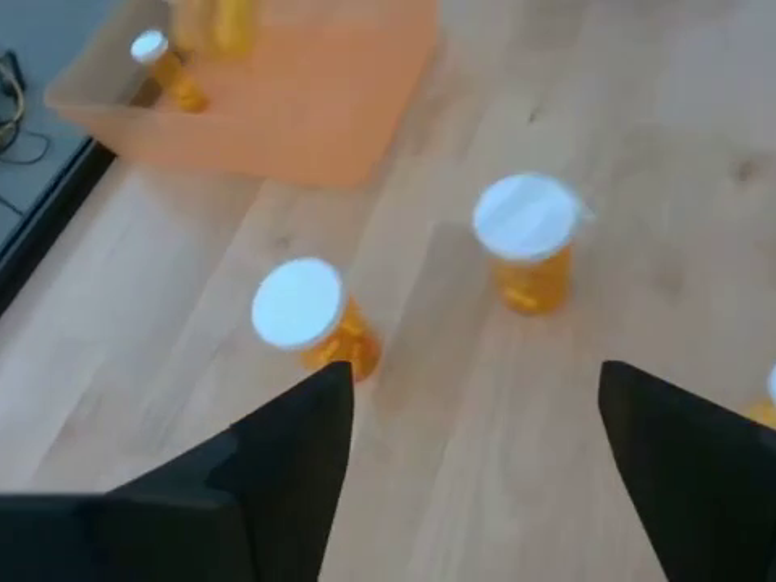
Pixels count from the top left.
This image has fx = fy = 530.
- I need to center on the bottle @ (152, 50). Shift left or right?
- left
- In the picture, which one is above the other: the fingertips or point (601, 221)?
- point (601, 221)
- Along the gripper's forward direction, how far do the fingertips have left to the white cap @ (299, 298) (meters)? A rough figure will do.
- 0.13m
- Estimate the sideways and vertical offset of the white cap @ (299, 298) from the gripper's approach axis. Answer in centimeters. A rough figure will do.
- left 7cm, then down 3cm
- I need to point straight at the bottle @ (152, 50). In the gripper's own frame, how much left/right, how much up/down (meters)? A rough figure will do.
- left 0.21m, then up 0.09m
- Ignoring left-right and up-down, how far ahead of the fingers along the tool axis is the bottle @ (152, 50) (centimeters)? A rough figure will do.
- 32cm
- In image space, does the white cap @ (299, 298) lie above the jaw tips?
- yes
